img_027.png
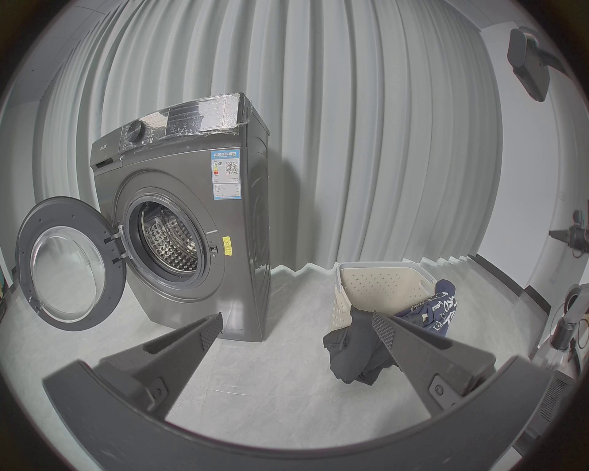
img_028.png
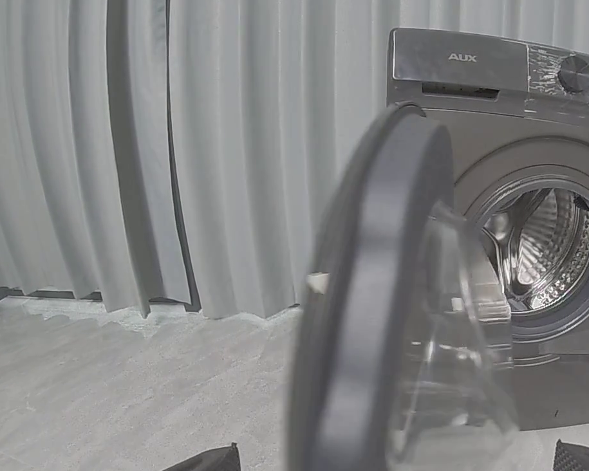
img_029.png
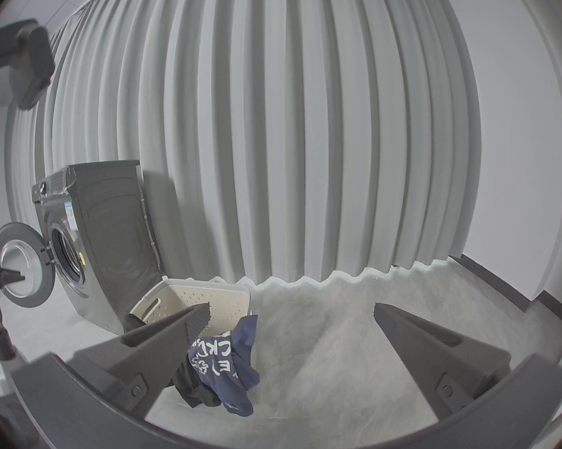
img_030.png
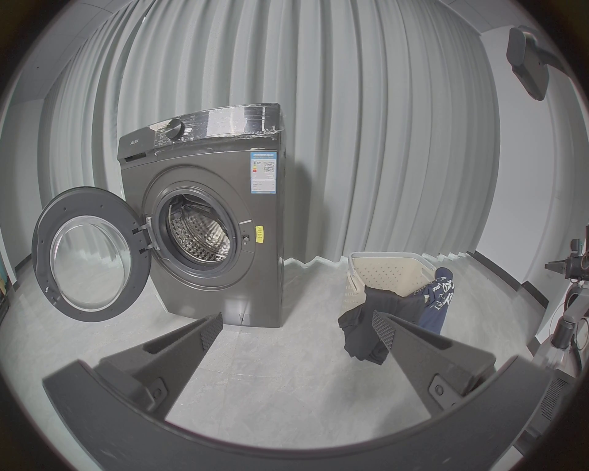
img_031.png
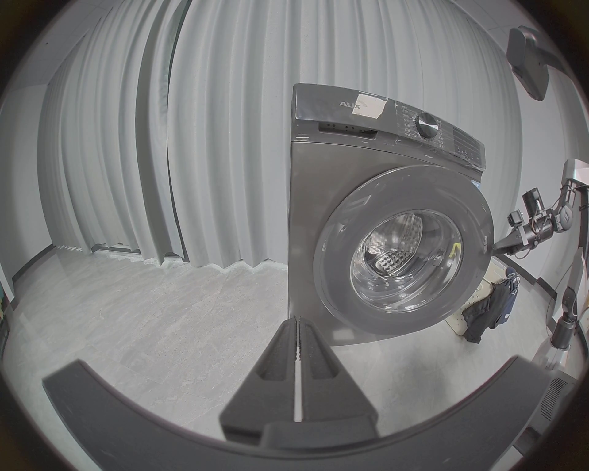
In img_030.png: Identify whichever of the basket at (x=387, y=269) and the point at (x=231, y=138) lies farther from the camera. The basket at (x=387, y=269).
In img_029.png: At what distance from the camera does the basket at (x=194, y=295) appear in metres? ~0.623 m.
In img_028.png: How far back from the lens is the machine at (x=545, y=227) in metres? ~0.659 m.
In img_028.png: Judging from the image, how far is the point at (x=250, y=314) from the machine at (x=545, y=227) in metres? ~1.073 m.
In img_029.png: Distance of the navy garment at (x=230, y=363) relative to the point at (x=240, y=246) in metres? ~0.797 m.
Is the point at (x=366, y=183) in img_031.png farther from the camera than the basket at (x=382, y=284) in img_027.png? No.
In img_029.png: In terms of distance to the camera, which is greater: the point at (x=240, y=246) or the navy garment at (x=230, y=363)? The point at (x=240, y=246).
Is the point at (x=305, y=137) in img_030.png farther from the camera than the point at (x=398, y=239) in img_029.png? No.
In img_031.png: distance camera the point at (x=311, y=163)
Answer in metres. ~0.300 m.
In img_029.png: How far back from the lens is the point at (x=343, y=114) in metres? ~0.845 m.
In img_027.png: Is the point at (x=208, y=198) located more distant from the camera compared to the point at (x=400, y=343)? Yes.
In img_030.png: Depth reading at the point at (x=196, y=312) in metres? ~0.625 m.
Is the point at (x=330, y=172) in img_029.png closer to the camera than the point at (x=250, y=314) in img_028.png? Yes.
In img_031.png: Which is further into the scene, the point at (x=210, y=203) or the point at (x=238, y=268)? The point at (x=238, y=268).
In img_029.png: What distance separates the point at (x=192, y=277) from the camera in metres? ~1.174 m.
